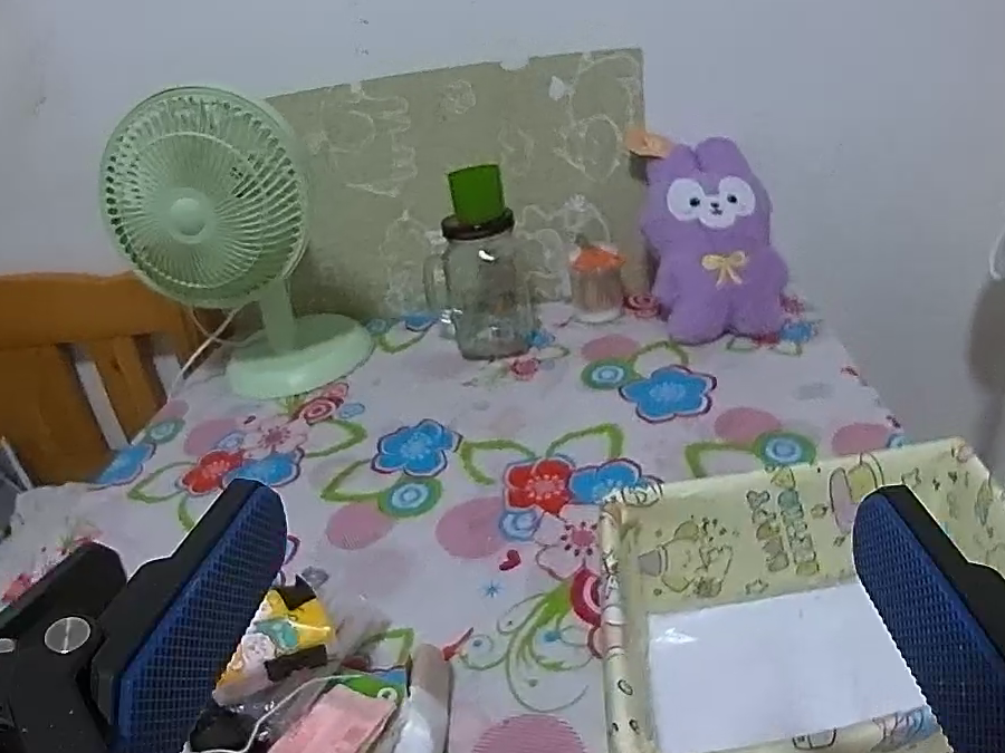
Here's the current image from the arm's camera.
From the point of view of a person staring straight into this camera, is the desk fan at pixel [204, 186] toward their right or left?
=> right
Which way, leftward or rightward in the camera's view, must the desk fan be slid to knock into the purple plush bunny?
=> rightward
